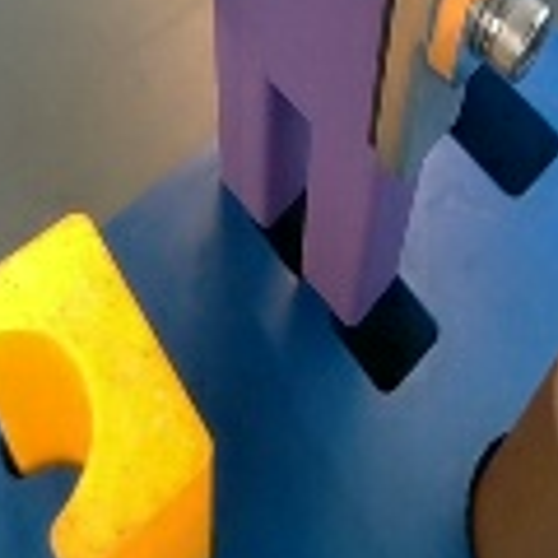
The camera is separated from the point at [104, 53] by 29.3 centimetres.
The estimated depth of the point at [48, 62] from the camera is 28.9 centimetres.
Comparing the point at [518, 141] and the point at [25, 39], the more distant object is the point at [25, 39].
Between the point at [272, 53] and the point at [304, 323], the object deeper in the scene is the point at [304, 323].
From where the picture was taken, the point at [39, 378] is about 14.8 centimetres away.
Straight-line distance, the point at [304, 323] to the point at [518, 141]: 10.0 centimetres.
